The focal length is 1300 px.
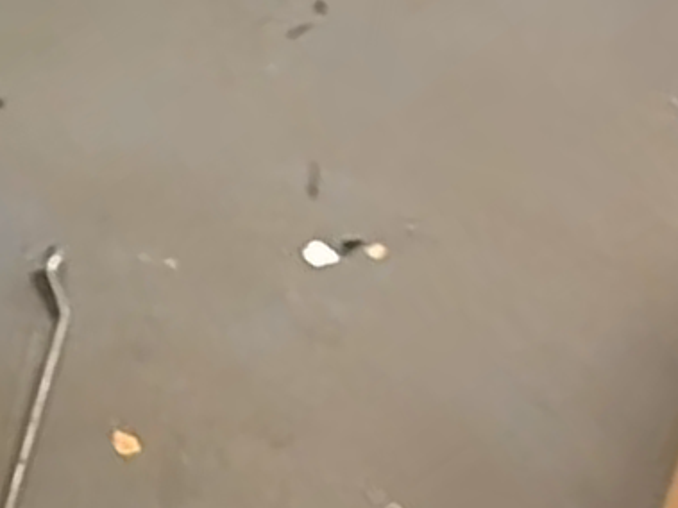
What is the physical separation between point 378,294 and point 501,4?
0.46 metres

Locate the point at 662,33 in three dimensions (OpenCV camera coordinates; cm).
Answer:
(42.4, -29.1, 174.7)

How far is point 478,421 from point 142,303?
404 millimetres

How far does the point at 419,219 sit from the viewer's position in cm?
156.2

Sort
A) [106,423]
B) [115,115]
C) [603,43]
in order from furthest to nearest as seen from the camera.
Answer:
[603,43] → [115,115] → [106,423]

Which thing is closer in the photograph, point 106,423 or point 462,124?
point 106,423

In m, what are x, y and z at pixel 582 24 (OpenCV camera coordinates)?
(0.317, -0.301, 1.727)

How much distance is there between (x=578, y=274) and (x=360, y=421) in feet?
1.04

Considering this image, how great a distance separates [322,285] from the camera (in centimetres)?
151.6

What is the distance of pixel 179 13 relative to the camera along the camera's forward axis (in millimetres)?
1646

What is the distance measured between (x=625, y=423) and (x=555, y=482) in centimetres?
10.6

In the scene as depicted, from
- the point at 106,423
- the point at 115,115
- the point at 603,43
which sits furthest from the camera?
the point at 603,43

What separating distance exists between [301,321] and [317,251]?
89mm

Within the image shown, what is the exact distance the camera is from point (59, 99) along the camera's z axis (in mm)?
1559

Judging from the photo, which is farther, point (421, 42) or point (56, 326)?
point (421, 42)

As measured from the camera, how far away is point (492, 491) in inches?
57.40

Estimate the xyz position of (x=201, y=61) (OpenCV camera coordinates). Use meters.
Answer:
(-0.173, -0.242, 1.619)

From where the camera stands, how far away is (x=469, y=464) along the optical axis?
4.813 feet

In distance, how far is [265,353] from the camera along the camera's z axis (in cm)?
147.5

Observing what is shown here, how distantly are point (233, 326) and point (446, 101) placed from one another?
41.4 centimetres

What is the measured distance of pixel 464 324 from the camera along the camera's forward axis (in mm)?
1524

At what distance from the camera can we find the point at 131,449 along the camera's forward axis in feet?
4.57

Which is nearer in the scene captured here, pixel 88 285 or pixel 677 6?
pixel 88 285
